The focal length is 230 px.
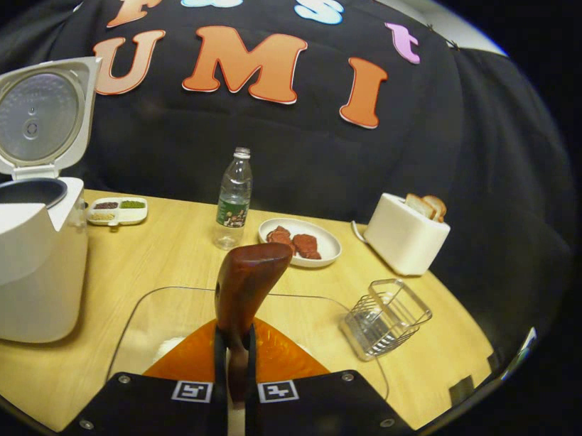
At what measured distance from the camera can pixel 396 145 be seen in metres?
0.801

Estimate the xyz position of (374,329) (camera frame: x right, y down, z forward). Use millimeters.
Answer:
(123, 165, 261)

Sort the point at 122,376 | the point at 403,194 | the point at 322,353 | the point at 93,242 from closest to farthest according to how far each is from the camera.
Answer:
the point at 122,376 → the point at 322,353 → the point at 93,242 → the point at 403,194

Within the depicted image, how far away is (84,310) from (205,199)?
1.953 feet

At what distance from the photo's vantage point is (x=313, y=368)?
8.1 cm

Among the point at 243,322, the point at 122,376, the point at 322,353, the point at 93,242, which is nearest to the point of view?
the point at 122,376

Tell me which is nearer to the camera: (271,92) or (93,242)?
(93,242)

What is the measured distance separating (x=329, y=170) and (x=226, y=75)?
49.6cm

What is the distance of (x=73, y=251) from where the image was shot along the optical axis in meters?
0.175

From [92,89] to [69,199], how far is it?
0.205 m

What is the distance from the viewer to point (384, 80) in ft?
2.228

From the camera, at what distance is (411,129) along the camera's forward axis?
782mm

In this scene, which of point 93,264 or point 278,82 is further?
point 278,82

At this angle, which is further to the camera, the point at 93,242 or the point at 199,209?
the point at 199,209

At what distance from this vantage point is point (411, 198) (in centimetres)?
55.9

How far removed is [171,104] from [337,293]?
74.0 centimetres

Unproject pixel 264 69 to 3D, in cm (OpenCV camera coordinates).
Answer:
(-4.5, -52.4, 57.1)

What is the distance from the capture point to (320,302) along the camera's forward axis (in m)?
0.364

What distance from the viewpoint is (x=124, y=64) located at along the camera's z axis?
17.47 inches

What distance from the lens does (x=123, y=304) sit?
23.1cm

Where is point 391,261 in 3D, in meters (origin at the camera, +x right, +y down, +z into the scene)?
(0.261, 0.119, 0.528)

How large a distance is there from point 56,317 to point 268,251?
230 millimetres

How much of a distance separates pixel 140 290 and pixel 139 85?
717mm
